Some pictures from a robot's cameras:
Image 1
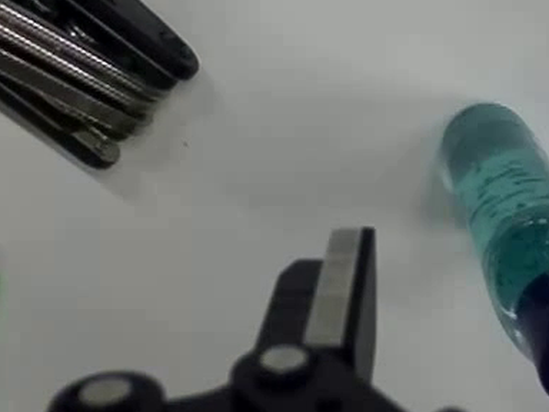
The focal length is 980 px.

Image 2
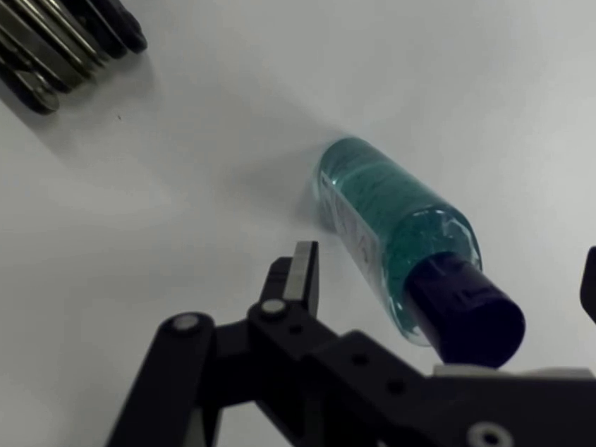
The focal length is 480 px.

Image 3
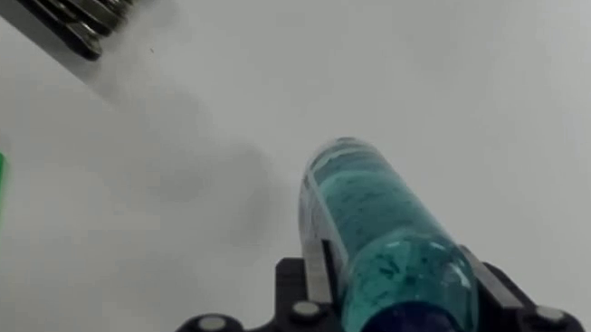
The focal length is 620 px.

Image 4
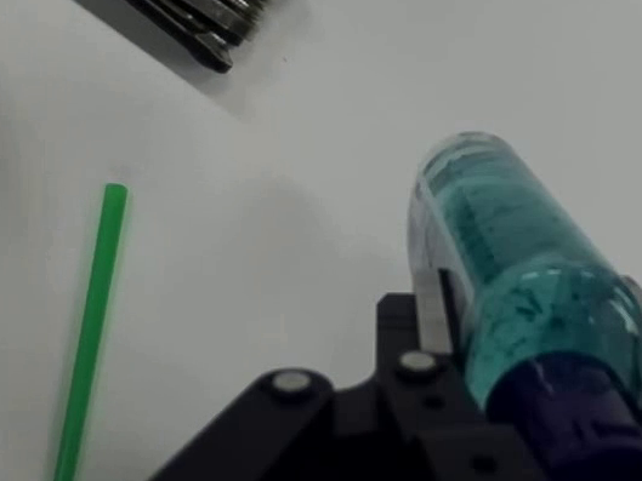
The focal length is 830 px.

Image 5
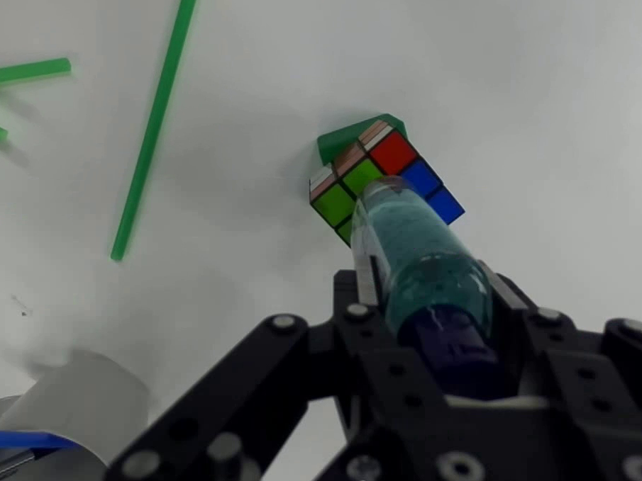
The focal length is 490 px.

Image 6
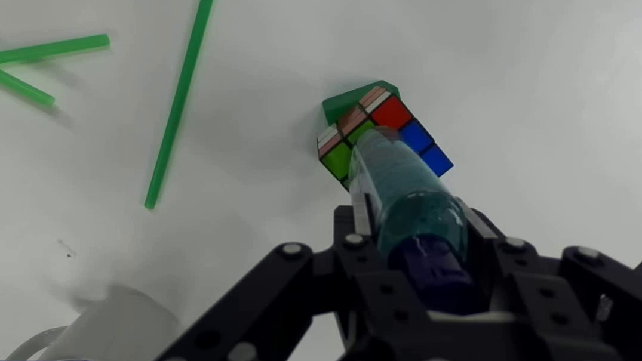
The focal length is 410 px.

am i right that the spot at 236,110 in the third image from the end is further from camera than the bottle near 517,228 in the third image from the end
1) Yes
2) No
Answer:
1
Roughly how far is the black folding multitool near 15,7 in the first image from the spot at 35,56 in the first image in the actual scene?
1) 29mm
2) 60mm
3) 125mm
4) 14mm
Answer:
4
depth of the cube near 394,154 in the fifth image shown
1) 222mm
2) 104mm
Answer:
1
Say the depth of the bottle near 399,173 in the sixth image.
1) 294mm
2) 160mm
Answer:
2
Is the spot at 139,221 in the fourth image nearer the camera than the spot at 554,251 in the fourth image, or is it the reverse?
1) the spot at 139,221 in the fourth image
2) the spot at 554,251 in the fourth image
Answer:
2
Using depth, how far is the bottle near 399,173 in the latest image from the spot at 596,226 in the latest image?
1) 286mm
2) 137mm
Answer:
1
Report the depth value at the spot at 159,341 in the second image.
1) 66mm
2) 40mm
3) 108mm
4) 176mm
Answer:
3
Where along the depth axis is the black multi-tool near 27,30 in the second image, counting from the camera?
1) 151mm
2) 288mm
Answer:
1
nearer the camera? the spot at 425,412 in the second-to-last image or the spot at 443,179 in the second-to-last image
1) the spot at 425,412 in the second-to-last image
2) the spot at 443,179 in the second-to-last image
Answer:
1
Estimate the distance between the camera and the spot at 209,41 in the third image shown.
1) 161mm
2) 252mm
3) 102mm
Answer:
2
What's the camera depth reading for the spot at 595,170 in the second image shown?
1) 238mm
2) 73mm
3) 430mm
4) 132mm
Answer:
1
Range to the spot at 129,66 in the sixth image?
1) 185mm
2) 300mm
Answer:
2
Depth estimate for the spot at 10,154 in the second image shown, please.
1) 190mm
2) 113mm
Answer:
1
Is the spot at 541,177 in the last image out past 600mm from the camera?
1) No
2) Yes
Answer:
1
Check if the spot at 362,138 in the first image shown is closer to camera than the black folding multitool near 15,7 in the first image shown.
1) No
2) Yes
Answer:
1
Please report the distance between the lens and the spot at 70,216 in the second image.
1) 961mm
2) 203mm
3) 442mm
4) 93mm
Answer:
2
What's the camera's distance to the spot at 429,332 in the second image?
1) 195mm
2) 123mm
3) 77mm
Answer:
2
